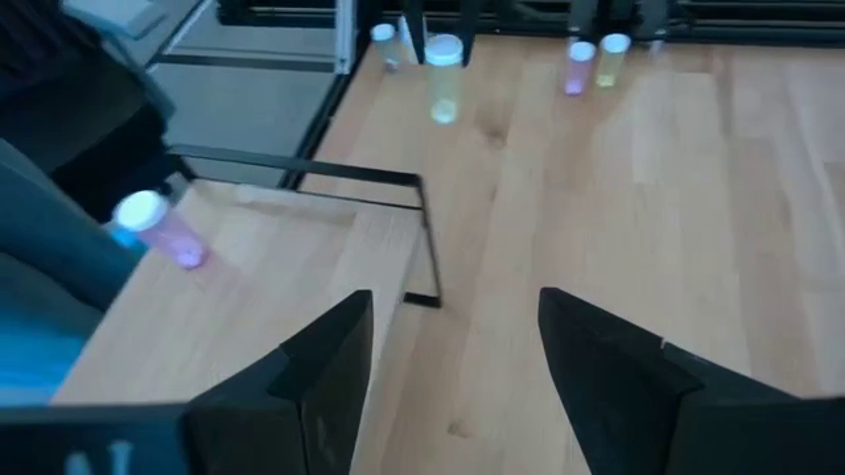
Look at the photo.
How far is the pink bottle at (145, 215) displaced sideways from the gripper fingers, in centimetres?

left 17.7

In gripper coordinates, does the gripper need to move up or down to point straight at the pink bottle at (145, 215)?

down

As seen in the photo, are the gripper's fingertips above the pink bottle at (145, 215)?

no

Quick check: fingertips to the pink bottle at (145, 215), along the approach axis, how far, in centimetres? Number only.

14.5

